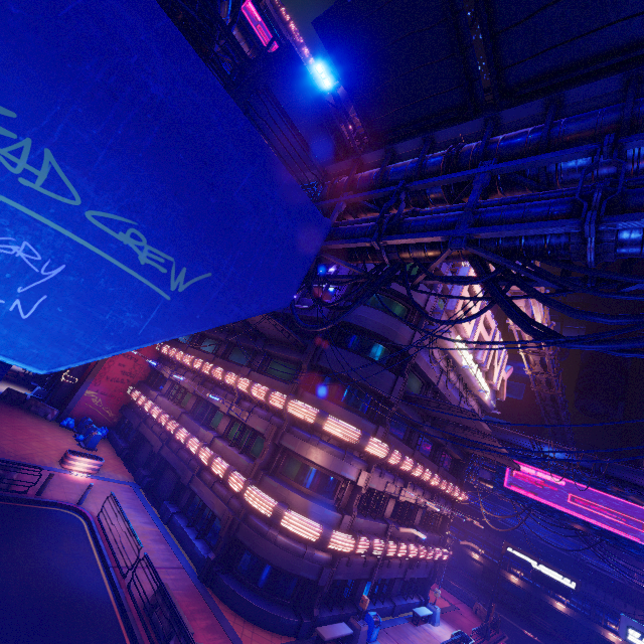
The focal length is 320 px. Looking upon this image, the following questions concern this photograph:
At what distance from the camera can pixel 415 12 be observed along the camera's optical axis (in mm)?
8594

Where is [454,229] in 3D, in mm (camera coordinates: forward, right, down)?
(8078, 3320, -2310)

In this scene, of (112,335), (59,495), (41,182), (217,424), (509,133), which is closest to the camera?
(41,182)

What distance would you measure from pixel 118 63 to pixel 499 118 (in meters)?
9.58

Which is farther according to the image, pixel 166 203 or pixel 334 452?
pixel 334 452

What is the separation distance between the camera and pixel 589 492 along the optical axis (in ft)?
87.7

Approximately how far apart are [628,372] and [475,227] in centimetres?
7843

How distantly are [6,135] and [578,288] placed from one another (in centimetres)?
999

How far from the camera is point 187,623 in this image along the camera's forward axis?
1108 centimetres

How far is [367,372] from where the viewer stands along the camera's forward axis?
58.6 feet

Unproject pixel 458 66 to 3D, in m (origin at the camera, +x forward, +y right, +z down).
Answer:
(9.22, 3.90, -7.30)

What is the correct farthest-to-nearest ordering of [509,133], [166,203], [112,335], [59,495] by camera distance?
1. [59,495]
2. [509,133]
3. [166,203]
4. [112,335]

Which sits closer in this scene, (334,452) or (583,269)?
(583,269)

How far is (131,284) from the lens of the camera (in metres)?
5.64

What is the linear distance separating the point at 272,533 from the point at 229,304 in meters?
13.4

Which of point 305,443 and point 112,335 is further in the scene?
point 305,443

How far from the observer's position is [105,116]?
5.13 meters

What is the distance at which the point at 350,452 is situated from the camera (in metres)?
17.0

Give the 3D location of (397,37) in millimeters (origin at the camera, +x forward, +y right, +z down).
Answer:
(9258, 2184, -8173)

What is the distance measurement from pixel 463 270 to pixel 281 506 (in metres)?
17.0

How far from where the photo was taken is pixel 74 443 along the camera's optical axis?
24.2 meters

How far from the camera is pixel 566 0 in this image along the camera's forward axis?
7.24 metres

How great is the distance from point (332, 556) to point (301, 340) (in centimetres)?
1124
